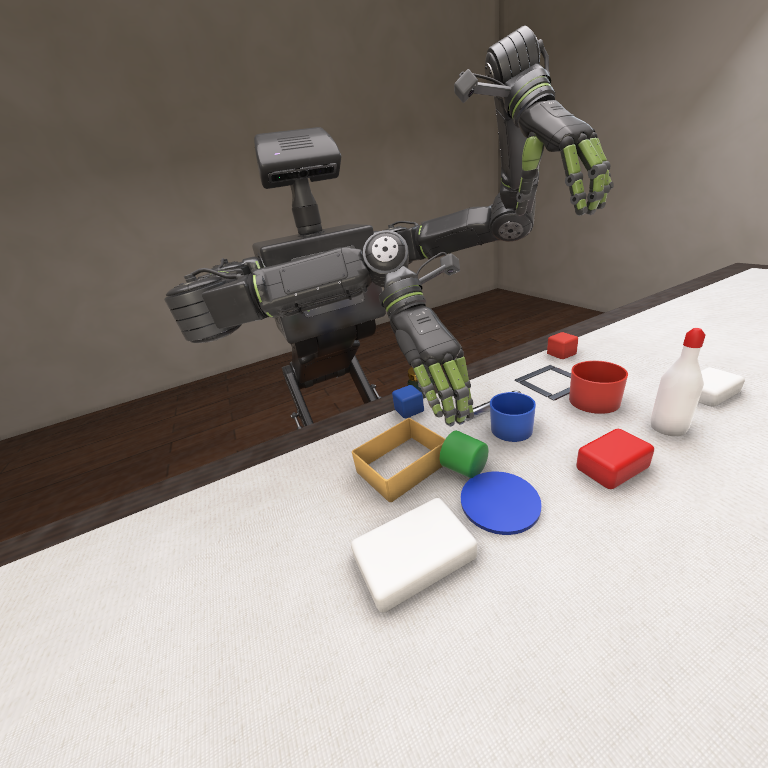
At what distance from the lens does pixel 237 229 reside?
8.784 feet

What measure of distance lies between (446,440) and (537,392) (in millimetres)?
291

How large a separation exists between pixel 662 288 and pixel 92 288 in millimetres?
3987

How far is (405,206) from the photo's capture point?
3162mm

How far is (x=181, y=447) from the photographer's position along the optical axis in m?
2.112

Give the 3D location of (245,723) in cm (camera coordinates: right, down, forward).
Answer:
(-13.1, 32.0, 33.1)

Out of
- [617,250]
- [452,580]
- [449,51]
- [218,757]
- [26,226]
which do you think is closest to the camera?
[218,757]

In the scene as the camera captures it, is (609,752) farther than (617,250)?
No

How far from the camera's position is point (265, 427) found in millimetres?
2164

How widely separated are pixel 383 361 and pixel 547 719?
2480mm

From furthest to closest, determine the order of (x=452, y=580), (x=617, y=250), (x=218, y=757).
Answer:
1. (x=617, y=250)
2. (x=452, y=580)
3. (x=218, y=757)

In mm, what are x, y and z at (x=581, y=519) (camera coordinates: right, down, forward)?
(261, 179, 464)

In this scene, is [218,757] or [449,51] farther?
[449,51]

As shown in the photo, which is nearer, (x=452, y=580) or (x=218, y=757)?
(x=218, y=757)

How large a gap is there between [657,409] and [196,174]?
2.975m

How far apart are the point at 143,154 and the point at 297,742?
10.089 feet

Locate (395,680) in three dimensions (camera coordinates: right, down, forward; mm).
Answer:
(11, 289, 343)

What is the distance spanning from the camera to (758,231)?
1946 millimetres

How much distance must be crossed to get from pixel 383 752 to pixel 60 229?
314.7 centimetres

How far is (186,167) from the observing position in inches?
94.88

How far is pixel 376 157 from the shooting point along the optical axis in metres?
2.902

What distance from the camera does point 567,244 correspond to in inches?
118.63

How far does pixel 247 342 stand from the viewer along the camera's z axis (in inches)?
119.21
